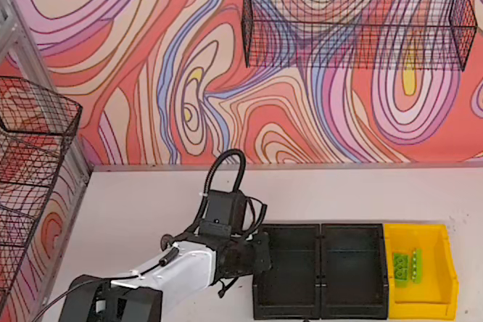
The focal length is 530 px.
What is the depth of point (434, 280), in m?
1.038
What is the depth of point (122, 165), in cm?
127.1
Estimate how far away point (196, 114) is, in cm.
117.1
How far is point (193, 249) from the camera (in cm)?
69.6
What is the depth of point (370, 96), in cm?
114.8
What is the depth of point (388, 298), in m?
0.949
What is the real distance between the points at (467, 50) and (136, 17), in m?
0.611
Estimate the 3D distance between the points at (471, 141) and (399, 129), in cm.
17.6
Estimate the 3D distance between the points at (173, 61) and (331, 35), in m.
0.323
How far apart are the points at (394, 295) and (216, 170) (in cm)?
38.2
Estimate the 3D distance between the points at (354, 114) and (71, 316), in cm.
81.1
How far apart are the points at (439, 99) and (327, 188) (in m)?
0.325
